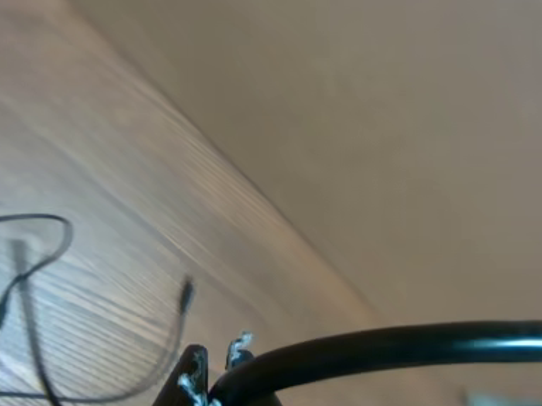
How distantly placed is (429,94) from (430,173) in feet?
0.379

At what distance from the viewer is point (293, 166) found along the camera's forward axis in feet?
2.135

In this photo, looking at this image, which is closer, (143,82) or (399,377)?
(143,82)

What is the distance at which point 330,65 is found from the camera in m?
0.503

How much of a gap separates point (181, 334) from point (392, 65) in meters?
0.402

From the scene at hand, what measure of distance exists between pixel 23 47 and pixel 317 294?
558 millimetres

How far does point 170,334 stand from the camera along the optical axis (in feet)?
1.873

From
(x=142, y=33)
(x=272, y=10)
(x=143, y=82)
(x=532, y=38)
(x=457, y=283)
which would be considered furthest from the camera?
(x=457, y=283)

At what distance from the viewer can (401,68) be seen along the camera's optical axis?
477 mm

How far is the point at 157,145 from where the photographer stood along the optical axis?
0.611m

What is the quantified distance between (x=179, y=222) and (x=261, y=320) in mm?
194

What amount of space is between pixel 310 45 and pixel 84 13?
11.79 inches

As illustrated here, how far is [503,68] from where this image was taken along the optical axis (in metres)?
0.440

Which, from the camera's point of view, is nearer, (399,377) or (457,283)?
(457,283)

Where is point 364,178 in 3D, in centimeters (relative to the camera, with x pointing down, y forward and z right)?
(-3.1, 62.0, 12.1)

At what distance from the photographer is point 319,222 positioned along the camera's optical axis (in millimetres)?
728

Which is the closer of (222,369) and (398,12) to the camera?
(398,12)

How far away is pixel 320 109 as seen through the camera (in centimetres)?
55.4

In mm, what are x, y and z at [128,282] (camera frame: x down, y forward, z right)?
(97, 545, -175)

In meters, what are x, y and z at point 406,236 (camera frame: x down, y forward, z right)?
(0.049, 0.676, 0.191)

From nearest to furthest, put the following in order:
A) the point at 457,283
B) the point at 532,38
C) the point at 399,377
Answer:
1. the point at 532,38
2. the point at 457,283
3. the point at 399,377

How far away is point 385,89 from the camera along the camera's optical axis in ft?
1.648

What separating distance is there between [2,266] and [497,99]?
523 mm
